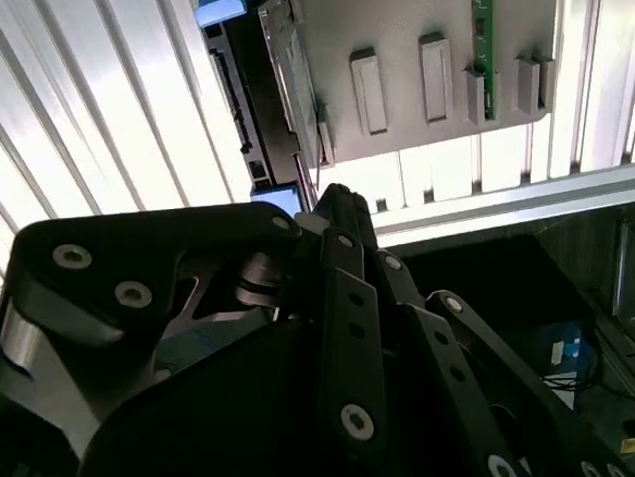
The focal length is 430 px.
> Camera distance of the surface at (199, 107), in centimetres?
32.1 cm
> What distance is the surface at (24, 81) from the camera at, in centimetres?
30.8 cm
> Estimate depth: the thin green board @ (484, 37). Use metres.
0.273 m
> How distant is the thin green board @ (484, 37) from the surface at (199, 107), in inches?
8.0 in
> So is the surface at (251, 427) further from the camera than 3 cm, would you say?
Yes
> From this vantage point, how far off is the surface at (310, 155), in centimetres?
20.6 cm
